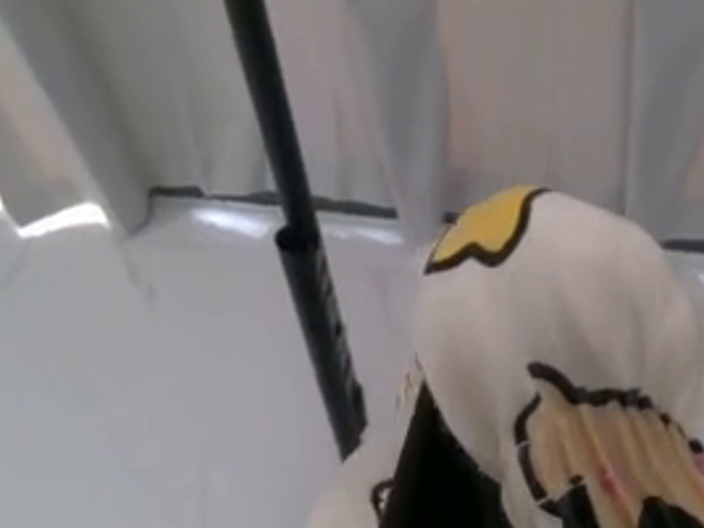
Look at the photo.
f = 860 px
(1) When you look at this picture and think about how far things are from the camera, which would you say is nearer, point (x=261, y=279) or point (x=694, y=132)?
Solution: point (x=694, y=132)
(2) How far does point (x=19, y=524) lie from the point of view of this shot in feet? Round it.
Solution: 4
(3) Kindly provide the distance between point (x=19, y=524) and point (x=694, y=151). Measure in feet. Round it.
Solution: 4
(4) What is the distance between the camera and point (x=694, y=151) in feet? Round it.
Solution: 4
(5) Along the viewing direction, how far away is point (x=597, y=48) in feet? Round it.
Solution: 4
